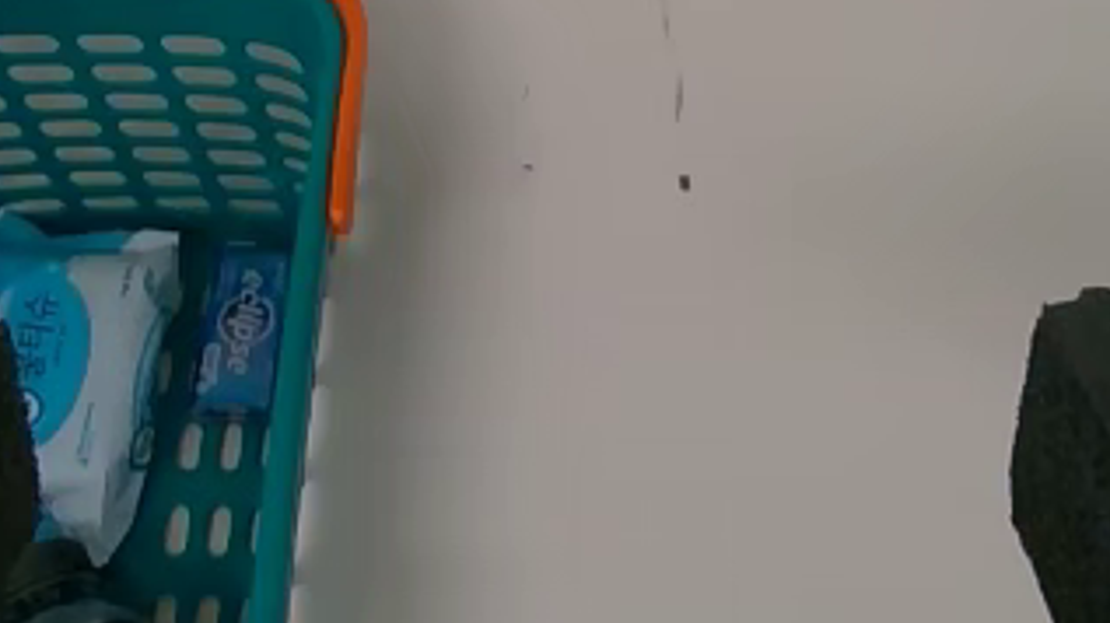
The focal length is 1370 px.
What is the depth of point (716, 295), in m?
0.484
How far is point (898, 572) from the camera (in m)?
0.439
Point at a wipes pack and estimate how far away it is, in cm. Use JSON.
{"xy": [85, 302], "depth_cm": 58.1}
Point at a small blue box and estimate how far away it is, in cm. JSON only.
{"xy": [243, 320], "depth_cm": 60.6}
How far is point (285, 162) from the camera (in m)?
0.591
